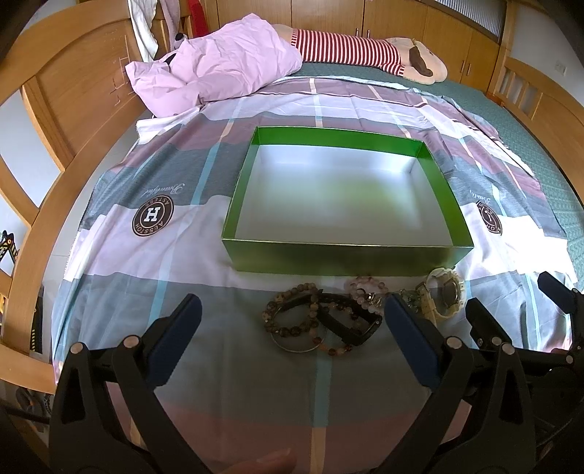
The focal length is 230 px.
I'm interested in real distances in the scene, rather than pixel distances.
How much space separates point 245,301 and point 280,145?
0.794 feet

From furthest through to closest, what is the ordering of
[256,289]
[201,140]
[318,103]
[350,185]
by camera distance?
[318,103] > [201,140] > [350,185] > [256,289]

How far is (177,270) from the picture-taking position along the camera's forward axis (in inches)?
10.26

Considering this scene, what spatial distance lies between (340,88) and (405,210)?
19.86 inches

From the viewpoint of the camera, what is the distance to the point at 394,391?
177 millimetres

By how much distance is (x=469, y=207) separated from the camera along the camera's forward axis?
29.8 cm

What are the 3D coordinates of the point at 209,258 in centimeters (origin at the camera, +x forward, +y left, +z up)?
(27.1, 10.4, -3.4)

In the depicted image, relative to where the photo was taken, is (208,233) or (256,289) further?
(208,233)

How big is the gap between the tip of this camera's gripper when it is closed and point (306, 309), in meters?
0.120

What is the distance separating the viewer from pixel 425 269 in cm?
23.8

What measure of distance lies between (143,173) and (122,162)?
0.358 ft

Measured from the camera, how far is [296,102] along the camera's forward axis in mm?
518

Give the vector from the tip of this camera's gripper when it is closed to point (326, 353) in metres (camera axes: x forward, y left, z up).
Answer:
(0.078, -0.037, -0.092)

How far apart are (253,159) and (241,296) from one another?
0.615 ft

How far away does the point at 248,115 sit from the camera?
0.483m

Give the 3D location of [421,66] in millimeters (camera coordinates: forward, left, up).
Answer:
(685, -593, 755)

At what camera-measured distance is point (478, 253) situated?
262 mm

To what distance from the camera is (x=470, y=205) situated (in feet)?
0.979

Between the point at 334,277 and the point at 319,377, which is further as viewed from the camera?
the point at 334,277

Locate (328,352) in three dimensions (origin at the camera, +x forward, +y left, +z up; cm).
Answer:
(20.8, -3.8, -12.5)

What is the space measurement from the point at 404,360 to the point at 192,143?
52.1cm

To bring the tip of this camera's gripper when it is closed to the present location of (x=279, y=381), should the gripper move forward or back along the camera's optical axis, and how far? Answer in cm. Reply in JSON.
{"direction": "forward", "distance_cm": 6.1}

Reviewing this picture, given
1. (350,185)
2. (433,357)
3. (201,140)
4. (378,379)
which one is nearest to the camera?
(433,357)

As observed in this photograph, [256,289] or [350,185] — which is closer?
[256,289]

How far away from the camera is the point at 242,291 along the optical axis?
24.9 centimetres

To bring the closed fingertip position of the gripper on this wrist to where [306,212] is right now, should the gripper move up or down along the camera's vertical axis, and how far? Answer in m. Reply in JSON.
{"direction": "up", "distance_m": 0.063}

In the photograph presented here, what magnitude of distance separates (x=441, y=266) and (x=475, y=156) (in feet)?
1.335
